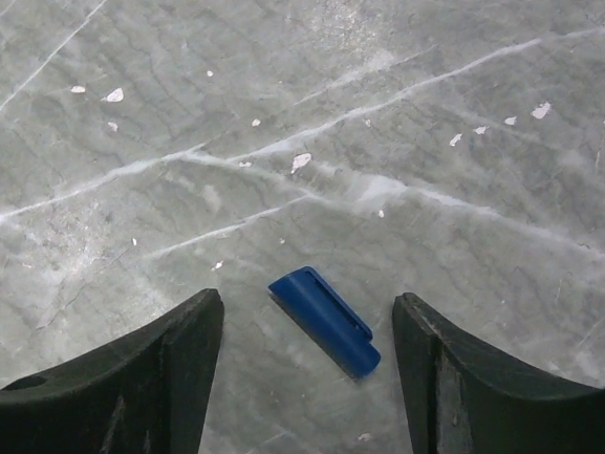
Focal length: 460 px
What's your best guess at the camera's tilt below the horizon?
Around 86 degrees.
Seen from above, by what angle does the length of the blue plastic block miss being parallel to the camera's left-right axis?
Around 46 degrees.
